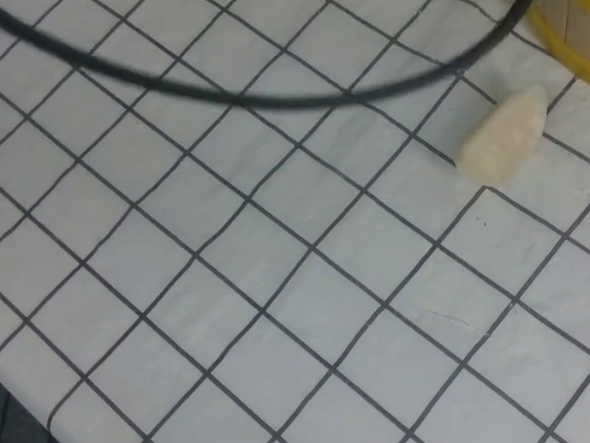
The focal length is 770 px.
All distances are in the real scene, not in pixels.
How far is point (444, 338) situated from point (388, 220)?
7.2cm

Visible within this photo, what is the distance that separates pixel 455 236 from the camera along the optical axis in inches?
15.08

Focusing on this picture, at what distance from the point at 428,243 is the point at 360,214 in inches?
1.63

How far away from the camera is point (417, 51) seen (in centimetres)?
43.9

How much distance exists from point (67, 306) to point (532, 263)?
242 mm

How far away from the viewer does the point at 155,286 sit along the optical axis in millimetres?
417

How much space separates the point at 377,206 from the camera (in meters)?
0.405

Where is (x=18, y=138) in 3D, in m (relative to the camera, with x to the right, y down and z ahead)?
(-0.162, -0.048, 0.492)

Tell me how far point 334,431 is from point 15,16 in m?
0.360

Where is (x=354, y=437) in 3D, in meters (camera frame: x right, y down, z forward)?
(0.027, 0.100, 0.353)

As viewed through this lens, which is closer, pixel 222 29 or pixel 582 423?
pixel 582 423

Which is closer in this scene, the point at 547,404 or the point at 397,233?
the point at 547,404

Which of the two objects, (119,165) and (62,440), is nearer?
(62,440)

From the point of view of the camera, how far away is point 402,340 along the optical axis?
366mm

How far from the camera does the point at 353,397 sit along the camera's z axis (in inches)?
14.22

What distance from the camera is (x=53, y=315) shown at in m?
0.426

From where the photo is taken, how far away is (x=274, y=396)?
37.2cm

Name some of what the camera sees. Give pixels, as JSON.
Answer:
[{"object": "black cable", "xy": [177, 87]}]
